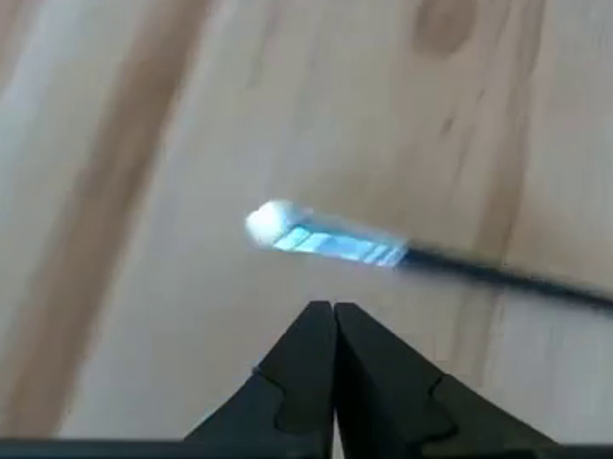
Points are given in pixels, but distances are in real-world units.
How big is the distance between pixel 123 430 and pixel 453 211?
0.101 meters

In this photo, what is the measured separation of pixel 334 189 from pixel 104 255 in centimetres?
6.1

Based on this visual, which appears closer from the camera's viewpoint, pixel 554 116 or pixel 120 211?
pixel 120 211

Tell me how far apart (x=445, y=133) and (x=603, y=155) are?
50 mm

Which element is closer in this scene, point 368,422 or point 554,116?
point 368,422

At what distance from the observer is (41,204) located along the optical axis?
0.132 meters

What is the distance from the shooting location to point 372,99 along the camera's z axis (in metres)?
0.155

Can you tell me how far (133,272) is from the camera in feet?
0.437

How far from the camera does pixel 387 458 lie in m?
0.070

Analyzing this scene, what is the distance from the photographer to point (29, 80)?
138mm

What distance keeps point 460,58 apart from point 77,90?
0.352ft

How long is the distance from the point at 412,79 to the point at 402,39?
1.2 centimetres

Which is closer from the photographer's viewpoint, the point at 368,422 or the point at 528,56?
the point at 368,422

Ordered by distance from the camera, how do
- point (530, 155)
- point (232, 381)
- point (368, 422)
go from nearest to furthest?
point (368, 422)
point (232, 381)
point (530, 155)

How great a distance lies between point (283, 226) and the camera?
14.1 centimetres

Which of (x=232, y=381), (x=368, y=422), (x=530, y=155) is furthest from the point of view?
(x=530, y=155)

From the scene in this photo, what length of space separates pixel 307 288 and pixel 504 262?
0.183 feet

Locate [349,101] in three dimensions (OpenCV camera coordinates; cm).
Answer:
(1.2, -3.5, 15.3)

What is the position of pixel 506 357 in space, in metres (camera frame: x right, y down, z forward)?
(0.053, 0.034, 0.146)

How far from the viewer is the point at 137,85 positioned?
14.3 centimetres

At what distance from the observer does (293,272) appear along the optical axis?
5.53 inches

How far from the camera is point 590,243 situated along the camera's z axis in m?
0.158

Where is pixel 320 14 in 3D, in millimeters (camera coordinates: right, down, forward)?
(4, -61, 157)
